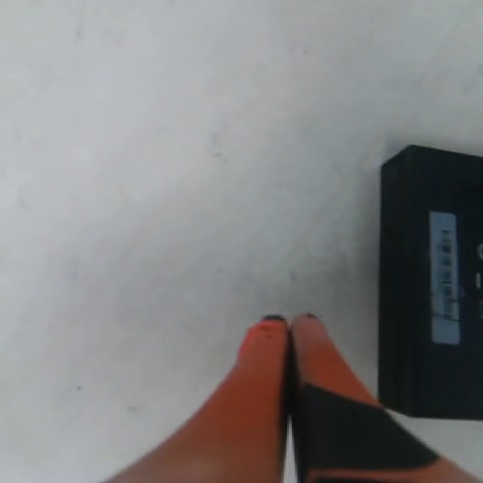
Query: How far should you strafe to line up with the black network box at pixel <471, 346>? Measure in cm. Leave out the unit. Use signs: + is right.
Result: 5.2
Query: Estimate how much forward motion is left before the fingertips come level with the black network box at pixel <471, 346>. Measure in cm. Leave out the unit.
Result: 2.0
